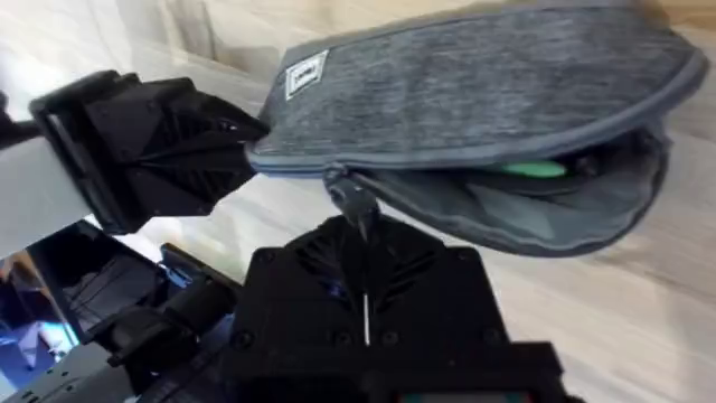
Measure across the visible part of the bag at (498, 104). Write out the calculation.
True size ≈ 19.5 cm
Edges: (312, 42), (666, 160)
Size in the image = √((666 - 312)² + (160 - 42)²) = 373 px
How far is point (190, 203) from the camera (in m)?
0.278
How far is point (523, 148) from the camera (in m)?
0.156
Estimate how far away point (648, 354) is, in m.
0.271
